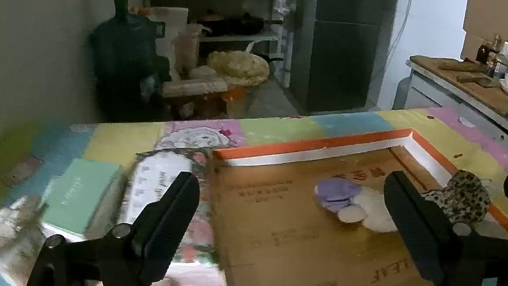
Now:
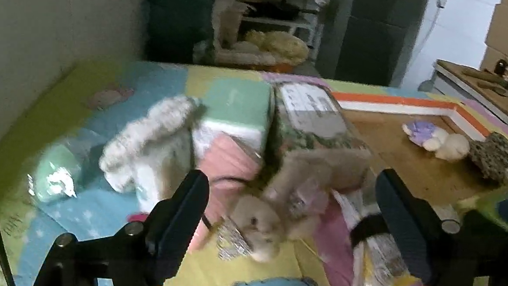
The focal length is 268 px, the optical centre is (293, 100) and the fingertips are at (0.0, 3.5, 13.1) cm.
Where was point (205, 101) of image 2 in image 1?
[50, 197]
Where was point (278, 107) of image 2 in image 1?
[124, 197]
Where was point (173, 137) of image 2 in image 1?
[18, 240]
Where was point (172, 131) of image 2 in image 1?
[10, 237]
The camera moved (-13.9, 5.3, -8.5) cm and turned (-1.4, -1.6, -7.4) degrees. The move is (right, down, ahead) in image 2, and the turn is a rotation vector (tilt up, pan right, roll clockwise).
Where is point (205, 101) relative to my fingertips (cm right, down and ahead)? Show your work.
Same point in image 1: (50, 197)
Lens distortion: too large to triangulate
Estimated depth ≈ 24.4 cm
Right of the camera ≈ -8.3 cm
Down from the camera ≈ 0.1 cm
Offset = (right, down, depth) − fingertips = (-8.3, 0.1, 24.4) − (0.0, 3.5, 13.1) = (-8.3, -3.4, 11.3) cm
Would closing now pinch that exact spot? no
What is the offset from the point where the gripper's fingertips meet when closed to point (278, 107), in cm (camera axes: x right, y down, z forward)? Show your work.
Same point in image 1: (124, 197)
Lens distortion: too large to triangulate
Estimated depth ≈ 28.5 cm
Right of the camera = (x − centre x) × depth / focal length = (278 − 293) × 28.5 / 268 = -1.6 cm
Down from the camera = (y − centre y) × depth / focal length = (107 − 100) × 28.5 / 268 = 0.7 cm
Offset = (right, down, depth) − fingertips = (-1.6, 0.7, 28.5) − (0.0, 3.5, 13.1) = (-1.6, -2.8, 15.4) cm
Would closing now pinch that exact spot? no
